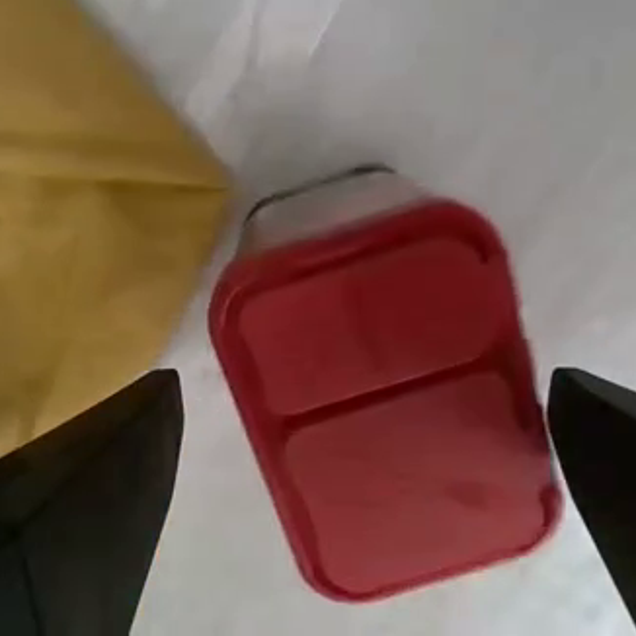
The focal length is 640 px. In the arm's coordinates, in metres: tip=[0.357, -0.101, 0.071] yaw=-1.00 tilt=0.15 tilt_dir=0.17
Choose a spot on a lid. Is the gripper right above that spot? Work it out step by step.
Lid: at (381, 393)
Where the gripper would land: (373, 395)
Error right in the image ≈ 0.000 m
Error up in the image ≈ 0.002 m
Image right, in the arm's axes = (cos(yaw), sin(yaw)) = (cos(-1.00), sin(-1.00)) = (0.540, -0.841)
Image up, in the arm's axes = (-sin(yaw), cos(yaw)) = (0.841, 0.540)
Move = error right × image right + error up × image up = 0.000 × (0.540, -0.841) + 0.002 × (0.841, 0.540) = (0.002, 0.001) m
Goal = tip + move = (0.357, -0.101) + (0.002, 0.001) = (0.359, -0.100) m
Distance to move = √(0.002² + 0.001²) = 0.002 m
Lined up (within 0.02 m)? 0.002 < 0.02, so yes
